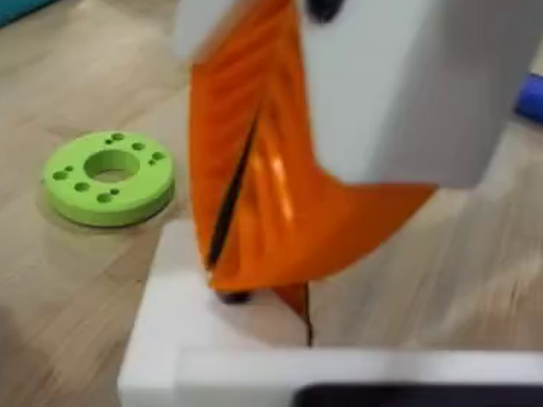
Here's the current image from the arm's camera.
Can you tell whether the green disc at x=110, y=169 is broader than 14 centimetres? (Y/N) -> N
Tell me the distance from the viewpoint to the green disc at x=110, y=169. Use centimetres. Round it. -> The green disc at x=110, y=169 sits about 41 centimetres away.
